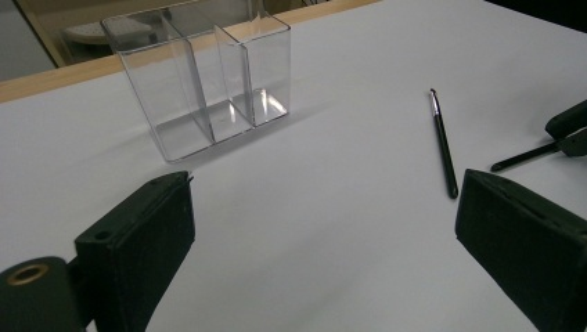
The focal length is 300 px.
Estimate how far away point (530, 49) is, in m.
0.407
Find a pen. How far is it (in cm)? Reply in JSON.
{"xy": [443, 143], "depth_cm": 27.0}
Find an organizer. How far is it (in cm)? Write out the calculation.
Position in the image: (206, 65)
Edge pixels: (135, 92), (288, 27)
Apparent size = √((288 - 135)² + (92 - 27)²) = 166 px
Physical size ≈ 12.5 cm
Depth = focal length · physical size / apparent size = 300 · 12.5 / 166 = 22.6 cm
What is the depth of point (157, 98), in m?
0.213
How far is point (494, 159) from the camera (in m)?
0.263
